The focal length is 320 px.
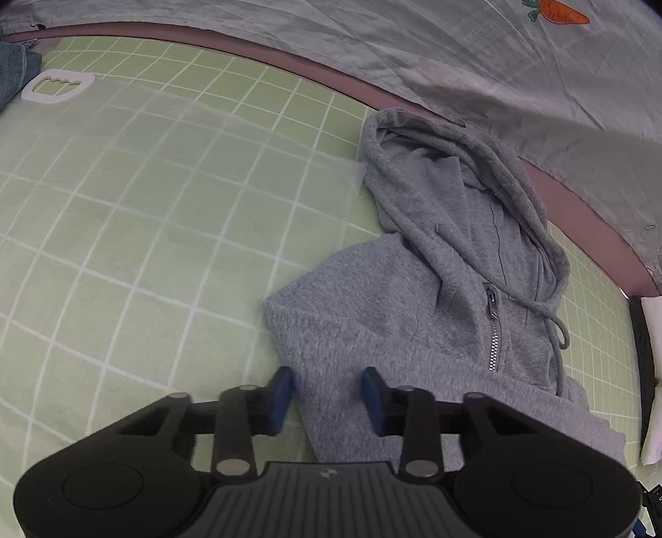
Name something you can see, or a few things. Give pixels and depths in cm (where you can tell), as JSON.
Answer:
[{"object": "grey printed sheet", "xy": [413, 47], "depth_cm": 27.4}, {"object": "denim garment", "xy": [4, 79]}, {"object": "white plastic clip", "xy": [55, 87]}, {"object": "grey hoodie", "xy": [434, 296], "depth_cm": 21.5}]

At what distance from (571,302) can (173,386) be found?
452 mm

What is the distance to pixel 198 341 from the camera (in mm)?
160

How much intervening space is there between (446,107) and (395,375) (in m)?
0.304

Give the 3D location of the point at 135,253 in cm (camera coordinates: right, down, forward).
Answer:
(-11.7, -1.1, 16.6)

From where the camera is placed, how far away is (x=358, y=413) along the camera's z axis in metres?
0.144

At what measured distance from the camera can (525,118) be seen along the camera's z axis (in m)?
0.294

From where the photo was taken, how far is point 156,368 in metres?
0.145

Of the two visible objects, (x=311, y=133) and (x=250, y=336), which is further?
(x=311, y=133)

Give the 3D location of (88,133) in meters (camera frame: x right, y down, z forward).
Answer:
(-0.191, -0.114, 0.184)

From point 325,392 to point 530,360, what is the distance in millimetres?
185

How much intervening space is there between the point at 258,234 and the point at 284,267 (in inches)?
1.12

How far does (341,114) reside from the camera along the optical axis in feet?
0.972

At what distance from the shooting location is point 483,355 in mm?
201

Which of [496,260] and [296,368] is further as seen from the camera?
[496,260]

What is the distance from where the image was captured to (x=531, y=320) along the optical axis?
0.245 m

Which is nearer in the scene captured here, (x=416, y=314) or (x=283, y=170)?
(x=416, y=314)

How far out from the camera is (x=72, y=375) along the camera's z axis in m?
0.123
